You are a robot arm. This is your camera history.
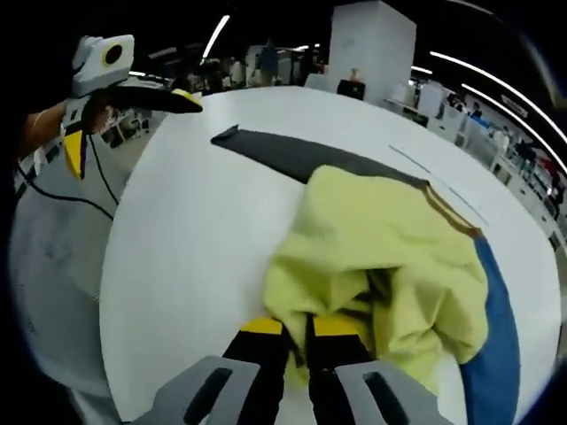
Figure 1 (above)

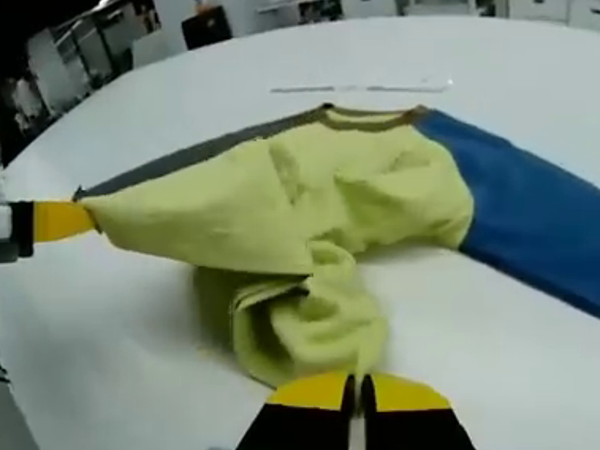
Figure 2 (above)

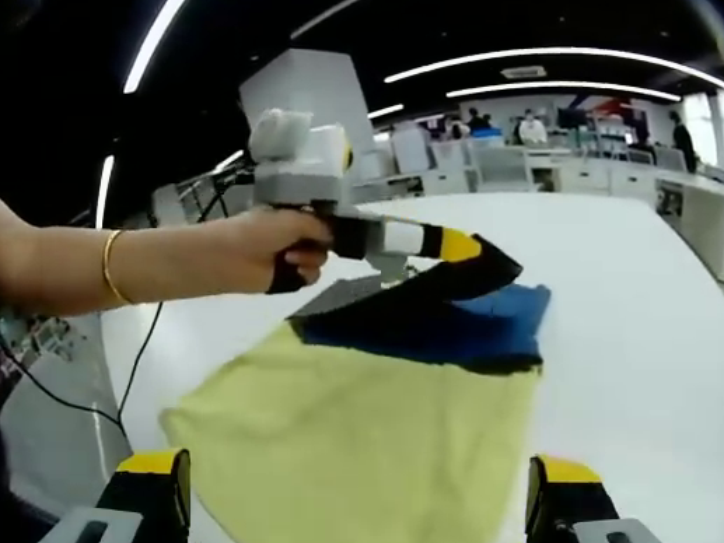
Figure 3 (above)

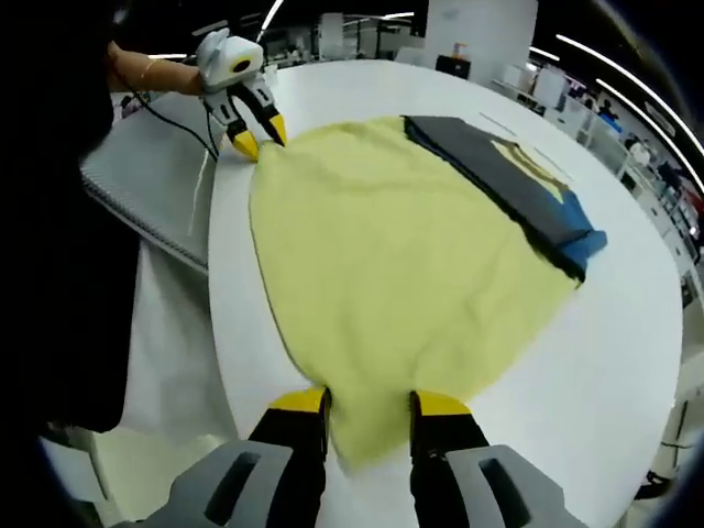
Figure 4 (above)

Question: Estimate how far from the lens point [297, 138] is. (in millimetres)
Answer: 275 mm.

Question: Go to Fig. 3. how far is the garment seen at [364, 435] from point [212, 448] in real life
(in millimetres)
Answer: Approximately 155 mm.

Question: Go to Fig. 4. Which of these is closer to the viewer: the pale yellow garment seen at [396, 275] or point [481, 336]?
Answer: Point [481, 336] is closest.

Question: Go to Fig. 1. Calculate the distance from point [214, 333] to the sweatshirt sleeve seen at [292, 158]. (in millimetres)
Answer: That's roughly 261 mm.

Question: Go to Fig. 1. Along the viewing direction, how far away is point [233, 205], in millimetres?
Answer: I'd estimate 211 mm.

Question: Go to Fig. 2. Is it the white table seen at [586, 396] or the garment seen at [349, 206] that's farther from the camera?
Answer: The farther one is the garment.

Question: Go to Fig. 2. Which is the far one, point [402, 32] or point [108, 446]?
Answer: Point [402, 32] is further.

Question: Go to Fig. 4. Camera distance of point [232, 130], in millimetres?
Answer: The depth is 210 mm.

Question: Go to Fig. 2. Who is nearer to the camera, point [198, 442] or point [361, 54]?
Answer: Going with point [198, 442].

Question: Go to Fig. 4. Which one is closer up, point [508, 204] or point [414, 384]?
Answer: It looks like point [414, 384] is nearer.

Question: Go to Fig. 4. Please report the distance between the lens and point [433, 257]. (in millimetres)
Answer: Around 168 mm.

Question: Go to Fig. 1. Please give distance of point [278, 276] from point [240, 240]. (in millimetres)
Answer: That's roughly 76 mm.

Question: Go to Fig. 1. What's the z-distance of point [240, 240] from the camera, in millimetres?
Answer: Depth: 177 mm.

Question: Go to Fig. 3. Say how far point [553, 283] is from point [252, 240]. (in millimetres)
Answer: About 377 mm.

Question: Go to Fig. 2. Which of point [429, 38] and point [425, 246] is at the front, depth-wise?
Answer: Pretty sure it's point [425, 246].

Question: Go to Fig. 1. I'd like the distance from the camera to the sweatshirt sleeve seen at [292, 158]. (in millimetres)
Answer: The depth is 286 mm.

